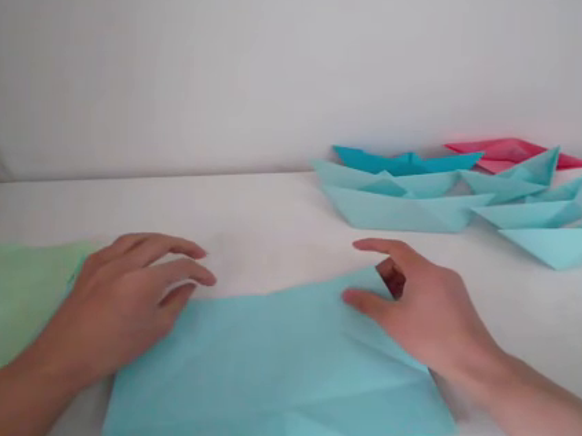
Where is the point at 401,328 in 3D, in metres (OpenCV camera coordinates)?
(0.078, 0.098, 0.323)

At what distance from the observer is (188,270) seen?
35.4 cm

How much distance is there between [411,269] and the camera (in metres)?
0.334

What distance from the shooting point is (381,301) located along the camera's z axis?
0.343 m

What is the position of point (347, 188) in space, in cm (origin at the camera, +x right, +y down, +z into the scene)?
(6.3, -4.4, 47.1)

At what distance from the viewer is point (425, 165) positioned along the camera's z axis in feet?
1.724

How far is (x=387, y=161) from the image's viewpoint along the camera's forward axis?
0.536 m

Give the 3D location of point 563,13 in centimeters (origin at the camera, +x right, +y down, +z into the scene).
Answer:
(40.3, -39.1, 52.9)

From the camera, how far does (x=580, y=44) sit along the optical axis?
1.820ft

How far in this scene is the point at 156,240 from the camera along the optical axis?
14.11 inches

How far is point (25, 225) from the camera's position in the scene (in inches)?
19.94

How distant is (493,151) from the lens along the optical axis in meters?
0.537

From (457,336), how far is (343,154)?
0.323 m

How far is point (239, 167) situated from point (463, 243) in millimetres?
287
